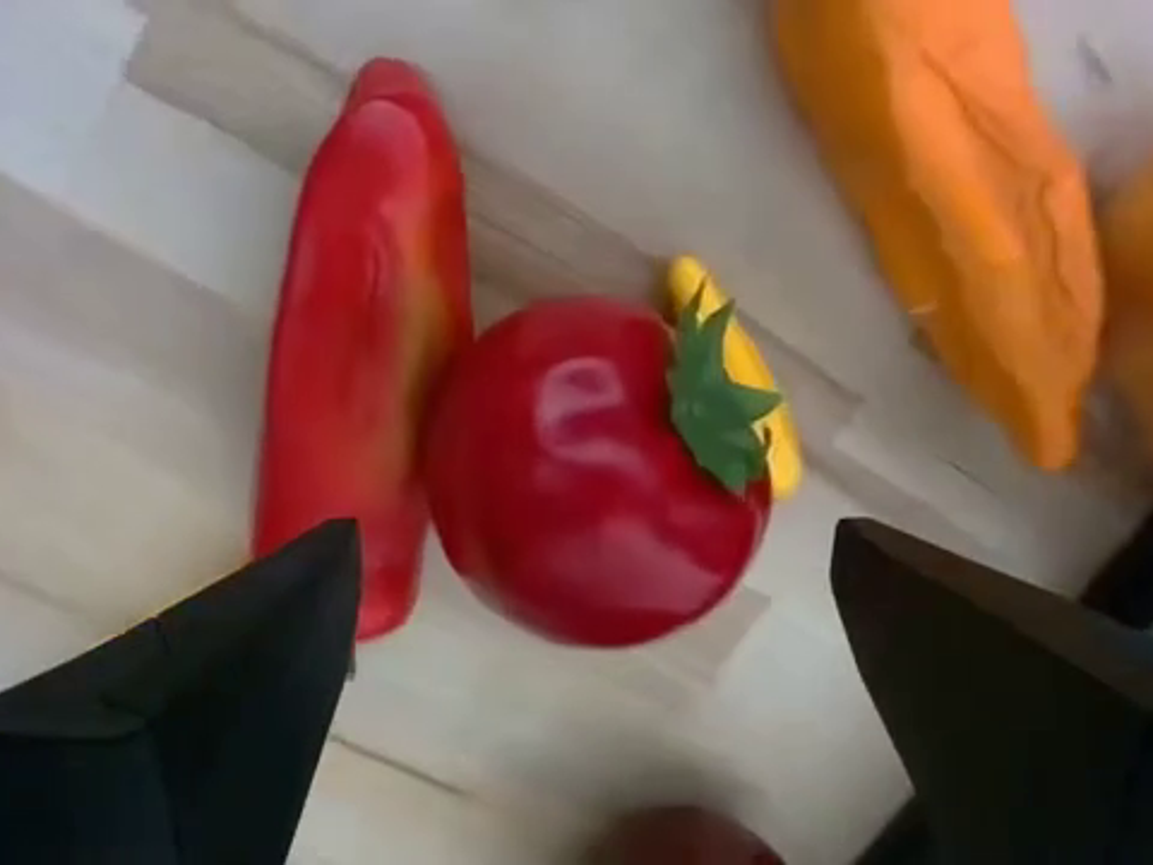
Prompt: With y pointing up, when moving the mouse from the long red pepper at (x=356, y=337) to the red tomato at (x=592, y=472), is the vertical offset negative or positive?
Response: negative

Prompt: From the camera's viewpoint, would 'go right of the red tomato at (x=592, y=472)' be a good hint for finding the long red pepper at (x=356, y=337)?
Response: no

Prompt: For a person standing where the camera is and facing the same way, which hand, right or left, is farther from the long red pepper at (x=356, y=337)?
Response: right

